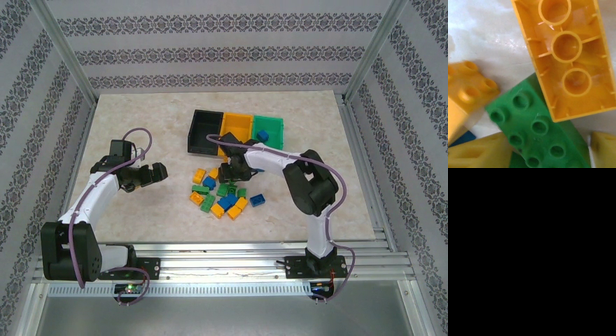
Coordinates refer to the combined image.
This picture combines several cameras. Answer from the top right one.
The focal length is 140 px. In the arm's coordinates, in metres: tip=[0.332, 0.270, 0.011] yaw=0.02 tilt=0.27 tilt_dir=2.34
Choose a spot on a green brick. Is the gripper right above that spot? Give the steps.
Green brick: pixel (534, 127)
Where the gripper would land: (552, 137)
Offset right in the picture ≈ -0.005 m
Offset up in the picture ≈ 0.020 m
Picture right, in the arm's axes = (cos(yaw), sin(yaw)) = (cos(0.02), sin(0.02)) = (1.000, 0.020)
Picture up, in the arm's axes = (-sin(yaw), cos(yaw)) = (-0.020, 1.000)
Move = offset right × picture right + offset up × picture up = -0.005 × (1.000, 0.020) + 0.020 × (-0.020, 1.000) = (-0.005, 0.020) m
Goal = tip + move = (0.332, 0.270) + (-0.005, 0.020) = (0.327, 0.290) m
Distance to move = √((-0.005)² + 0.020²) = 0.021 m
Lined up (within 0.02 m)? 0.021 ≥ 0.02, so no
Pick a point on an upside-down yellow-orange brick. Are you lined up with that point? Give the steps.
Upside-down yellow-orange brick: pixel (567, 52)
Where the gripper would land: (552, 137)
Offset right in the picture ≈ 0.009 m
Offset up in the picture ≈ 0.056 m
Picture right, in the arm's axes = (cos(yaw), sin(yaw)) = (cos(0.02), sin(0.02)) = (1.000, 0.020)
Picture up, in the arm's axes = (-sin(yaw), cos(yaw)) = (-0.020, 1.000)
Move = offset right × picture right + offset up × picture up = 0.009 × (1.000, 0.020) + 0.056 × (-0.020, 1.000) = (0.008, 0.056) m
Goal = tip + move = (0.332, 0.270) + (0.008, 0.056) = (0.340, 0.326) m
Distance to move = √(0.008² + 0.056²) = 0.057 m
Lined up (within 0.02 m)? 0.057 ≥ 0.02, so no
